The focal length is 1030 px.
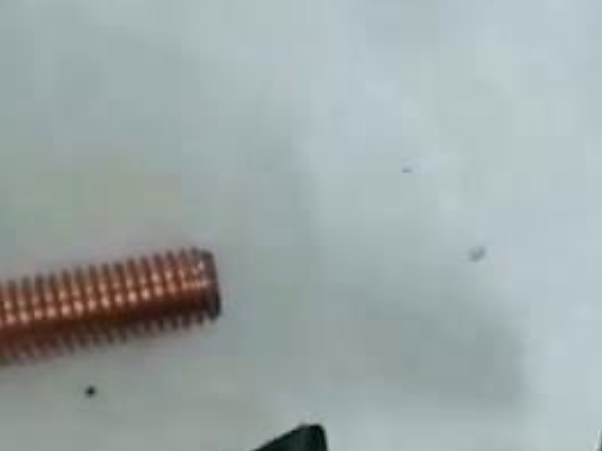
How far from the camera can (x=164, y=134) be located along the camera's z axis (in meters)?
0.14

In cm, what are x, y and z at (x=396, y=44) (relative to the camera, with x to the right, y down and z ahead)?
(1.3, -2.5, 14.5)

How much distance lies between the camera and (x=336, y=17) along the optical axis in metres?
0.14

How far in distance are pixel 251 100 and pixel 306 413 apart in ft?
0.15

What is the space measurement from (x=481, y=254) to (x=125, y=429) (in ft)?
0.19

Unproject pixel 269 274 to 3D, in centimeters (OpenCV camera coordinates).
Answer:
(-0.4, 0.7, 14.6)

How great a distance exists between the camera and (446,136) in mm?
148

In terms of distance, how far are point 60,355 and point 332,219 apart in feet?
0.14

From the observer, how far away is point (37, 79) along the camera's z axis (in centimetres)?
14.0

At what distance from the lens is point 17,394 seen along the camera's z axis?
145 mm

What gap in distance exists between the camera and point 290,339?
148 mm

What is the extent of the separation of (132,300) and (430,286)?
4.3 centimetres

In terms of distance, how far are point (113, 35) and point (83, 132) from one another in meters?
0.01

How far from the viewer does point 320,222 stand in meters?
0.15

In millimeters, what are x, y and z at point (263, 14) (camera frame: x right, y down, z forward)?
(-5, -28, 142)

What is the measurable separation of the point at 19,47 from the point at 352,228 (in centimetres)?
5.0

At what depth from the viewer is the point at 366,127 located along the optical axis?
0.479ft

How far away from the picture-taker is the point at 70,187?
14.2 centimetres
